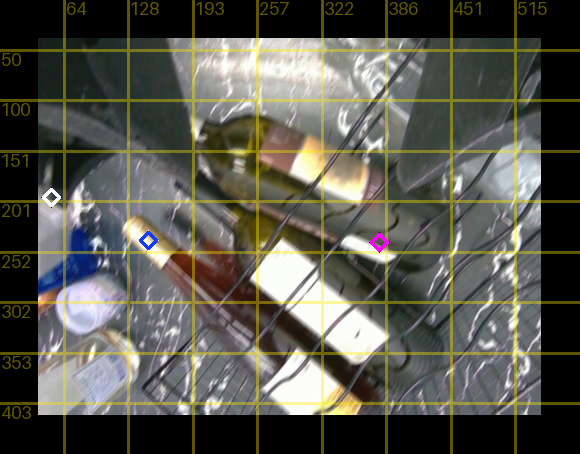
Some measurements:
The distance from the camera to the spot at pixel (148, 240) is 36 cm.
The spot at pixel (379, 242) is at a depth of 28 cm.
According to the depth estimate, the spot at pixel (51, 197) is 21 cm from the camera.
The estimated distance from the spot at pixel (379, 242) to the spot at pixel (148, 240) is 24 cm.
